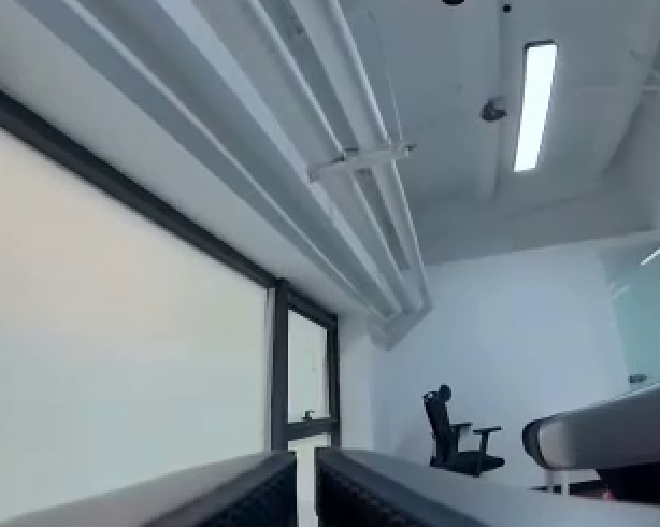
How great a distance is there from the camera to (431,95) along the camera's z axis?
8.156 feet

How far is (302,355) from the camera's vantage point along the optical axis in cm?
209.2

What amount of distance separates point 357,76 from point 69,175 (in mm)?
961

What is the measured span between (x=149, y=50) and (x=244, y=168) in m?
0.546

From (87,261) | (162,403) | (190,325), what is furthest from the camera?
(190,325)

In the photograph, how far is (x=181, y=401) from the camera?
1.099 m

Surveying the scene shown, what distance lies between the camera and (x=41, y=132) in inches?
28.12

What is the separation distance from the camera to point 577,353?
8.706 feet

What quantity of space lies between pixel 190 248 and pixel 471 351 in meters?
2.807

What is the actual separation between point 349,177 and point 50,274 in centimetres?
117.5

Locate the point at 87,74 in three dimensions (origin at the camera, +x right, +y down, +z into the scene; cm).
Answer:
(-58.2, -48.2, 62.6)

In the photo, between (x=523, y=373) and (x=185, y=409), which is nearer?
(x=185, y=409)

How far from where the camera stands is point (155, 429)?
954 mm

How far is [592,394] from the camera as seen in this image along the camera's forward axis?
96.48 inches

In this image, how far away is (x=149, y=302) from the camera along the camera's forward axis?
1.070m

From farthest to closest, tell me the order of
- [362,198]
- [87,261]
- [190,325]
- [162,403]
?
1. [362,198]
2. [190,325]
3. [162,403]
4. [87,261]

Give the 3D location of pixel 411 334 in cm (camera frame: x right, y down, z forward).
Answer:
(86.7, 73.8, 333.1)

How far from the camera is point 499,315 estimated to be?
3086 mm

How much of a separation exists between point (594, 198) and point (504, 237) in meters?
1.202

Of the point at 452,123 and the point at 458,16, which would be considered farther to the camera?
the point at 452,123

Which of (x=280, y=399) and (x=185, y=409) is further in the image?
(x=280, y=399)

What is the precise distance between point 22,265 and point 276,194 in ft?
3.391

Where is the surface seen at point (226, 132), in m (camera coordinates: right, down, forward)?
(-0.376, -0.494, 1.142)
